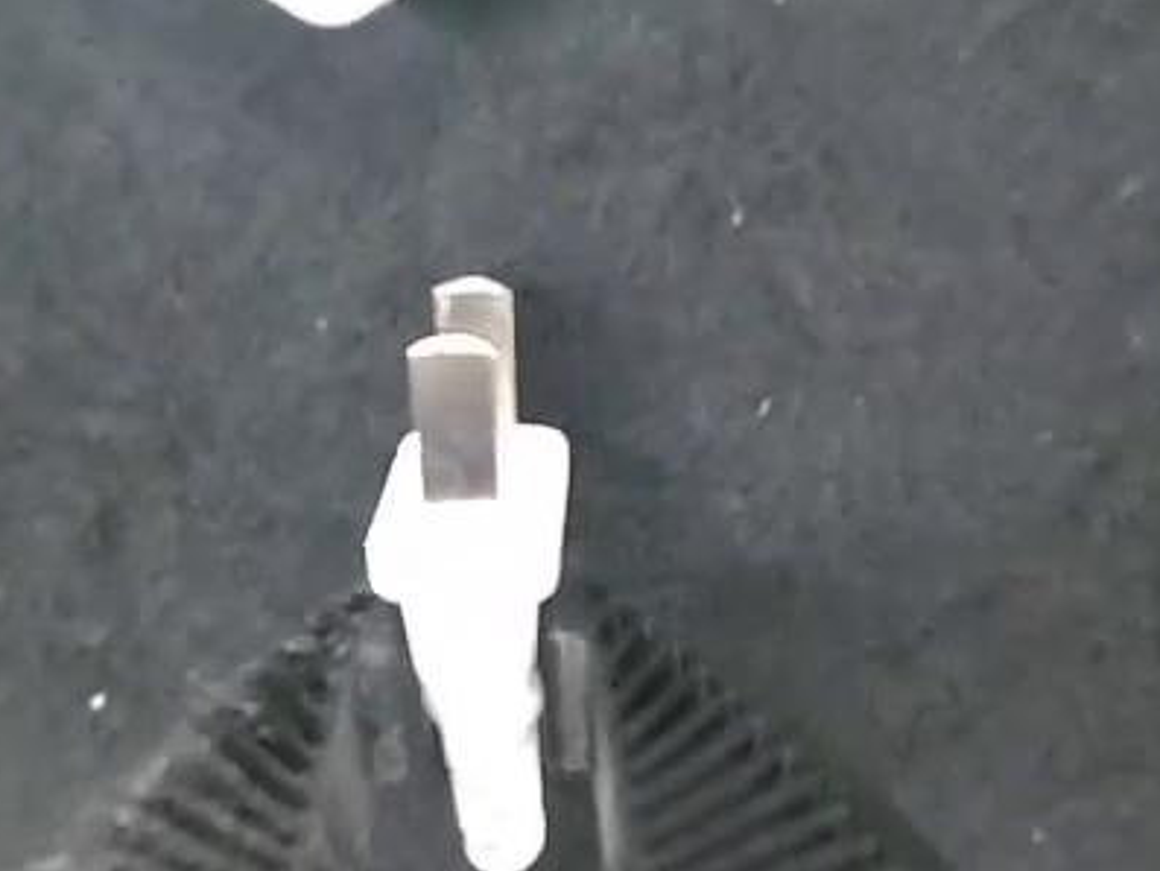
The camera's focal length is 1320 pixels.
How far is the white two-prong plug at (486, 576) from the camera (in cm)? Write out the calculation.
Physical span ~ 1.5 cm
Edge pixels: (367, 568), (556, 581)
Apparent span = sqrt((556 - 367)**2 + (581 - 568)**2) = 189 px
Distance = focal length * physical span / apparent span = 1320 * 1.5 / 189 = 10.5 cm
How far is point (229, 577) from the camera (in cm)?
11.7
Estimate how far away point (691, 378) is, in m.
0.11
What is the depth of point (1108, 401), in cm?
11.7
